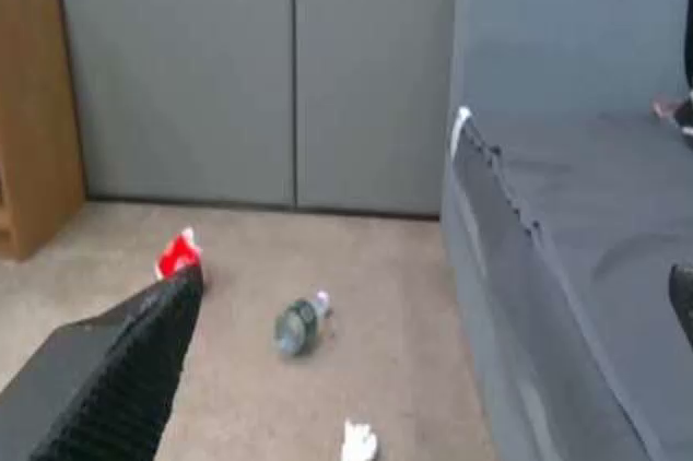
true width of the small crushed plastic bottle at pixel (301, 320) ... 7.4 centimeters.
depth at the small crushed plastic bottle at pixel (301, 320) ... 96.0 centimeters.
